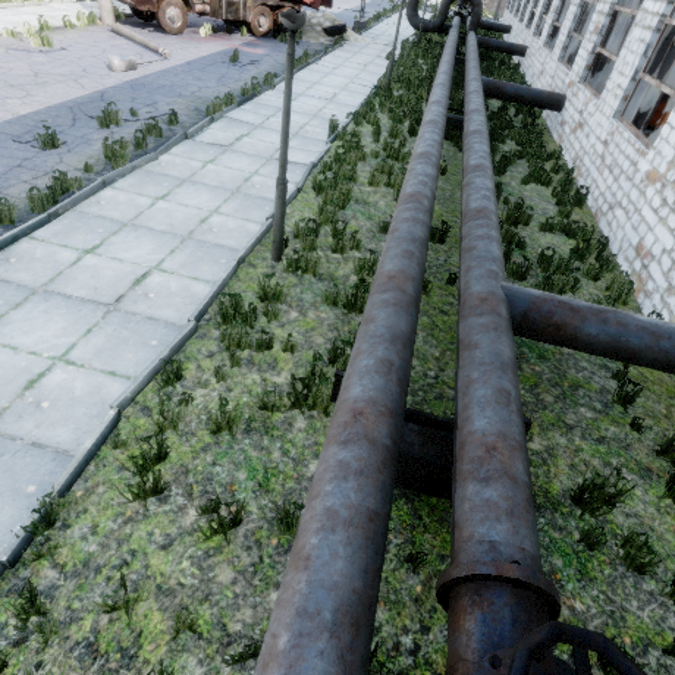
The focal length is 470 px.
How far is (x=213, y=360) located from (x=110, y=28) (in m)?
19.1

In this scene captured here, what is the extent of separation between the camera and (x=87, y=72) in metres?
13.6

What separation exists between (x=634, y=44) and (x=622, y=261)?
5983 millimetres

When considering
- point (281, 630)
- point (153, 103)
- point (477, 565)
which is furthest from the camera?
point (153, 103)

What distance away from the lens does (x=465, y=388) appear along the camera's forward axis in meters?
4.15

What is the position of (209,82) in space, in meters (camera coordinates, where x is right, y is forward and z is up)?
(-4.03, 14.60, 8.04)

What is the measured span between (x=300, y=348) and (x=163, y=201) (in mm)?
4363

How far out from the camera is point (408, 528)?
434cm

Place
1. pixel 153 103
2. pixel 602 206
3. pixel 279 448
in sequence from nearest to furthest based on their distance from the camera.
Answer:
1. pixel 279 448
2. pixel 602 206
3. pixel 153 103

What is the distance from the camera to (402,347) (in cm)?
432

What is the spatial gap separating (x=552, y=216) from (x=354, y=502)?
9542 mm

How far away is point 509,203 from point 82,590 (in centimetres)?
1018

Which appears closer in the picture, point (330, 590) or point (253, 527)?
point (330, 590)

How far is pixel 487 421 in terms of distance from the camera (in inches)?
147

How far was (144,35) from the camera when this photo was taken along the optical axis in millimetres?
18388

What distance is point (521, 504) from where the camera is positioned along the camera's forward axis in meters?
3.21

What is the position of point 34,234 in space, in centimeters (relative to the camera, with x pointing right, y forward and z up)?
(-447, 706, 155)

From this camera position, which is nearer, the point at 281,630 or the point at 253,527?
the point at 281,630

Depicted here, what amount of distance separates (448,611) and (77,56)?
18.1m

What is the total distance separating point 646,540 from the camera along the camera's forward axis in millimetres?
4196

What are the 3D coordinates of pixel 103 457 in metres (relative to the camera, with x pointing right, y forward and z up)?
(-2.16, 4.49, -1.10)

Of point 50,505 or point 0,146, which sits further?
point 0,146

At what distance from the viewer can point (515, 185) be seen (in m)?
11.5
